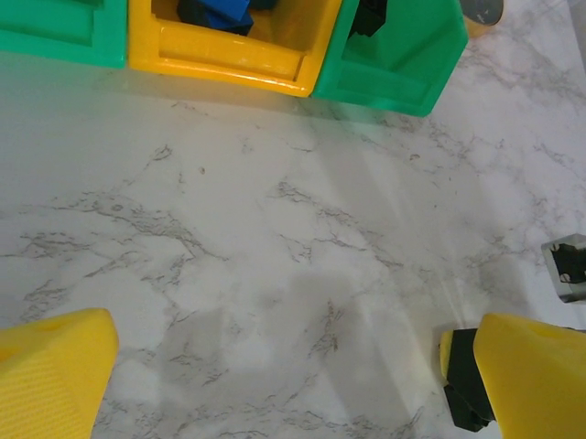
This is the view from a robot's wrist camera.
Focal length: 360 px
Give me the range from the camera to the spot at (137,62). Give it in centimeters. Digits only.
20.2
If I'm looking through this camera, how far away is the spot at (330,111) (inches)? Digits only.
11.8
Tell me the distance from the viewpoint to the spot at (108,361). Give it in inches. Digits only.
3.7
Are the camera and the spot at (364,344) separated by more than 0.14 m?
yep
